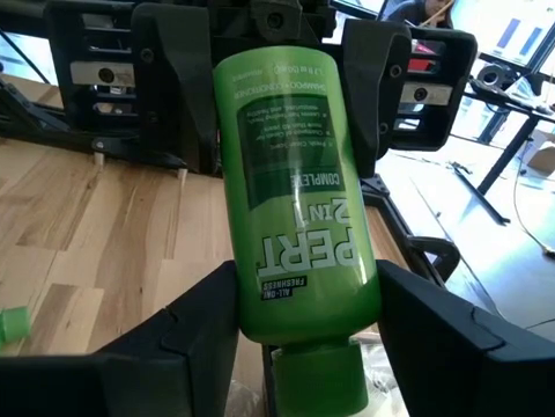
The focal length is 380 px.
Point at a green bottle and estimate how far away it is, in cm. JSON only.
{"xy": [309, 290], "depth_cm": 8.8}
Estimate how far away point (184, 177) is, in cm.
51.0
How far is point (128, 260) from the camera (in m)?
0.372
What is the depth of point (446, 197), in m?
2.838
